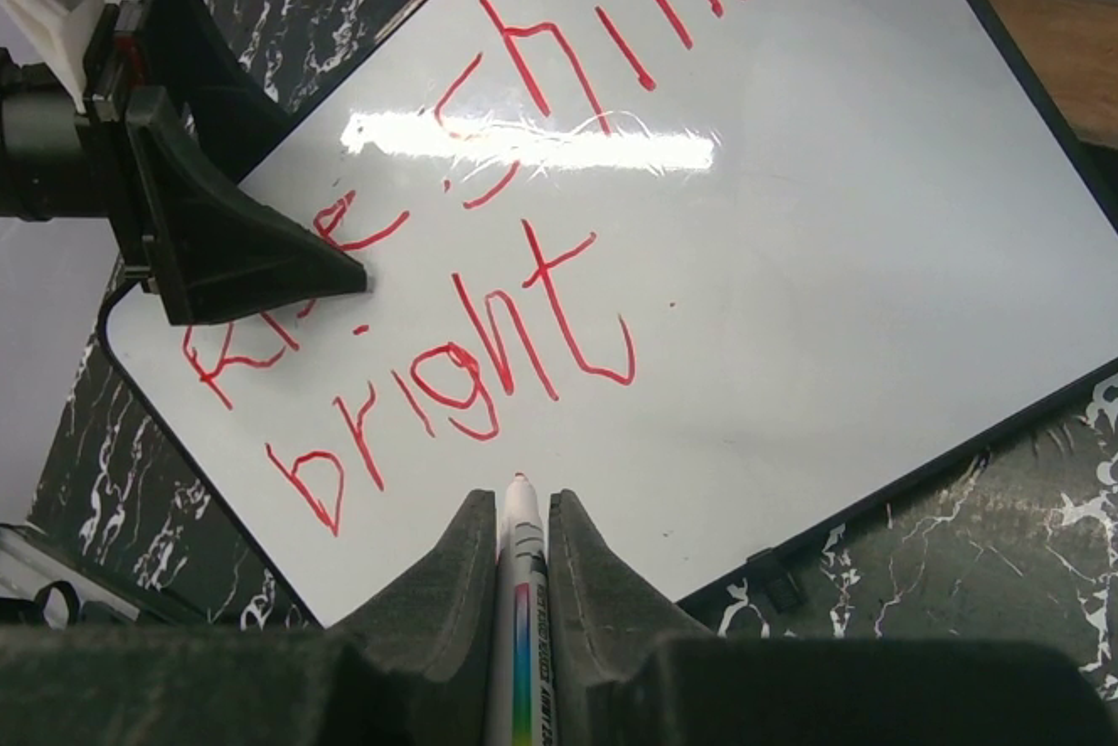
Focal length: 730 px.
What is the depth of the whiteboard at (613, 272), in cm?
33.4
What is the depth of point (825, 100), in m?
0.295
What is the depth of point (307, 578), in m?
0.391
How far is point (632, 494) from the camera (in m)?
0.345
